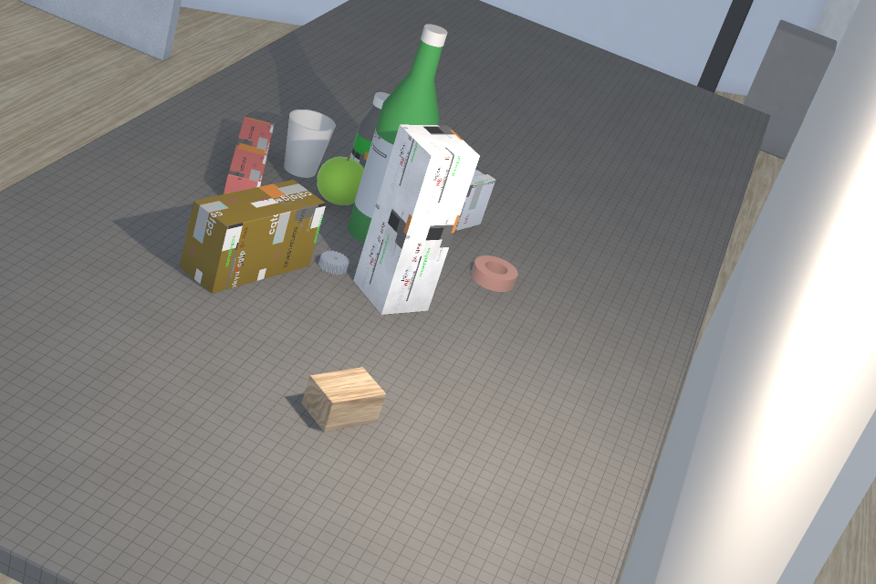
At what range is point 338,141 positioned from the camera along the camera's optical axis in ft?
6.467

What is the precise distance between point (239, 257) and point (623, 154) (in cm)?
96.0

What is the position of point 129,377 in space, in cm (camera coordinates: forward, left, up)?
(133.4, 32.1, -8.9)

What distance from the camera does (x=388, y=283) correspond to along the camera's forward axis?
5.124 ft

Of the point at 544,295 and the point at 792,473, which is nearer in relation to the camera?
the point at 792,473

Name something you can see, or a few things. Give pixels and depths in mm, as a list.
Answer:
- gear [333,262]: 1628 mm
- box [251,234]: 1507 mm

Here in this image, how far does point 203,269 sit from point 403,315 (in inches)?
9.98

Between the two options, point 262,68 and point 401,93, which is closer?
point 401,93

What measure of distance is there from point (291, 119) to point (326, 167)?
3.61 inches

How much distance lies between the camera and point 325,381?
135.9 centimetres

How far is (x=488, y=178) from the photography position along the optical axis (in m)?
1.827

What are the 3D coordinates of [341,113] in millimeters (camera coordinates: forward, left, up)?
(2065, 155, 287)

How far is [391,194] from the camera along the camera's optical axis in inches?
60.82

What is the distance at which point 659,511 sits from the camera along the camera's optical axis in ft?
6.696

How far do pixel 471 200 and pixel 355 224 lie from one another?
18.7 centimetres

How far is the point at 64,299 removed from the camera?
1.418m

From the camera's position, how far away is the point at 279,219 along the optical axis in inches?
60.27

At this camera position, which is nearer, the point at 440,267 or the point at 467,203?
the point at 440,267
